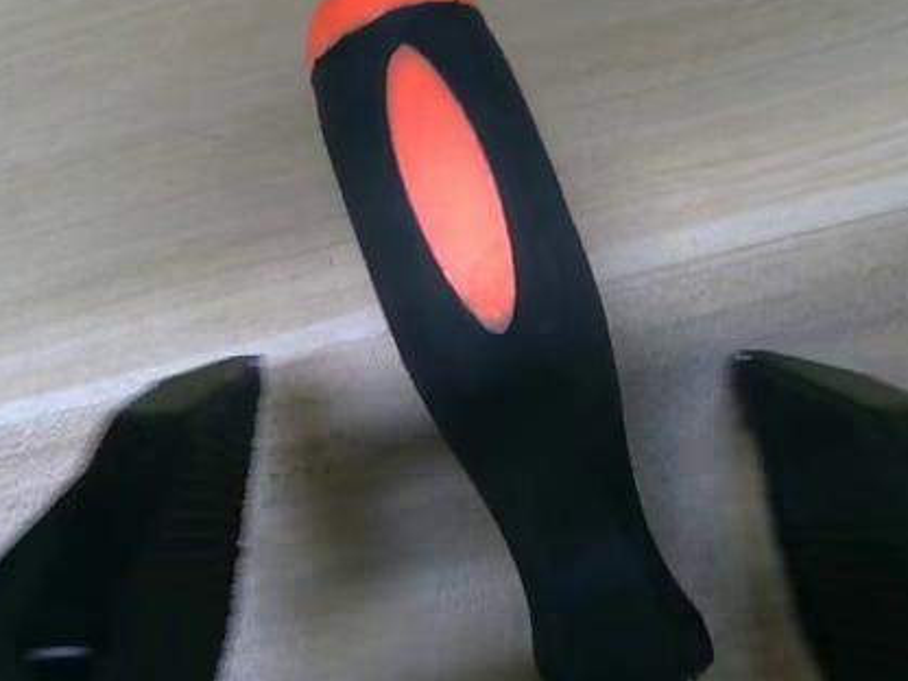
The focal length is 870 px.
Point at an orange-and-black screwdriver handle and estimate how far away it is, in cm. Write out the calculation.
Pixel: (450, 190)
Edges: (410, 374), (600, 301)
Span in pixels = sqrt((600 - 410)^2 + (374 - 301)^2) = 204 px
True span: about 2.3 cm
Depth = focal length * true span / span in pixels = 870 * 2.3 / 204 = 9.8 cm
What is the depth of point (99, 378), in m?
0.115
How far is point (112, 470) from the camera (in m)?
0.075
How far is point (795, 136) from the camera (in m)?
0.111
